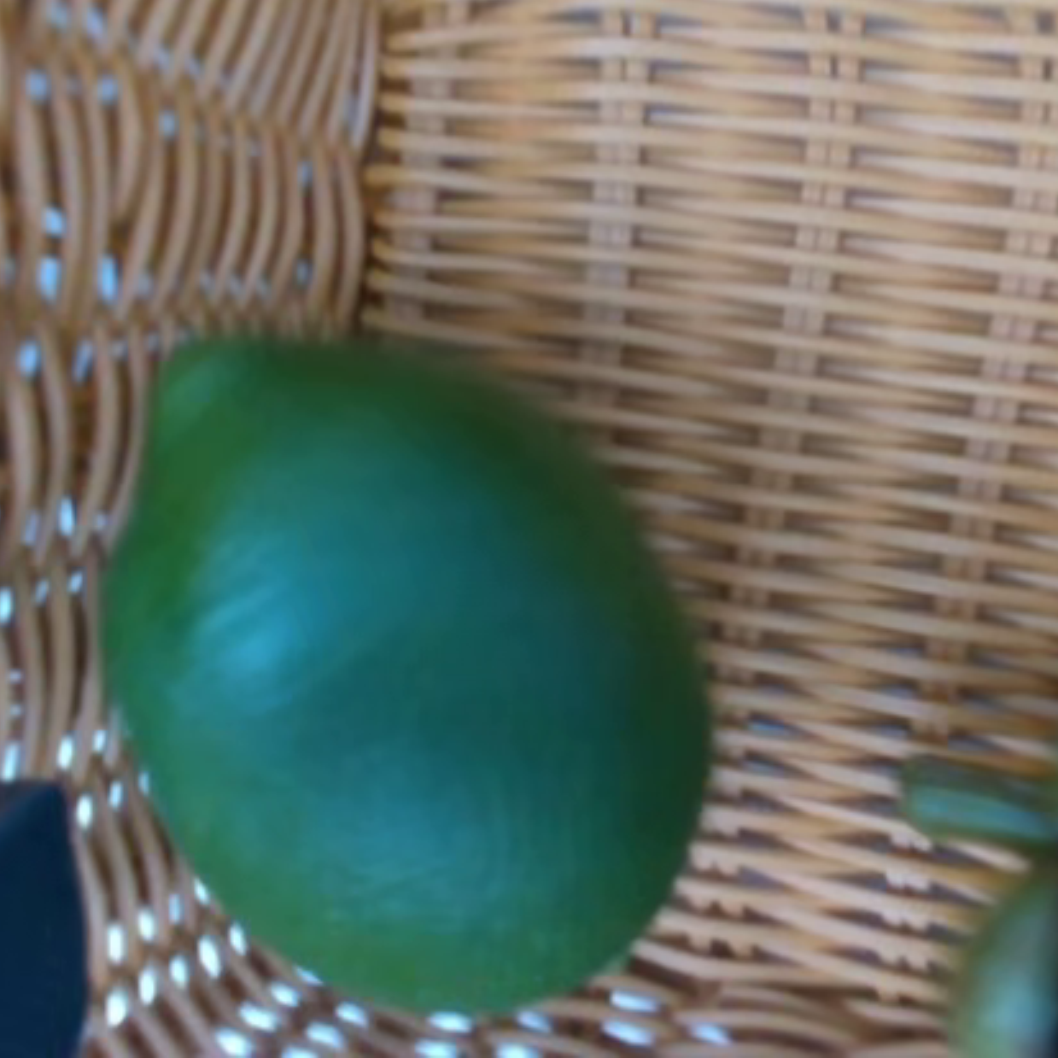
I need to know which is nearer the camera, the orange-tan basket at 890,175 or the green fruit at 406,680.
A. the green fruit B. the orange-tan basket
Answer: A
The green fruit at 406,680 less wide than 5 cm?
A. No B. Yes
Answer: A
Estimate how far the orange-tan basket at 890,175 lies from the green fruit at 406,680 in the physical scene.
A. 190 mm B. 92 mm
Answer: B
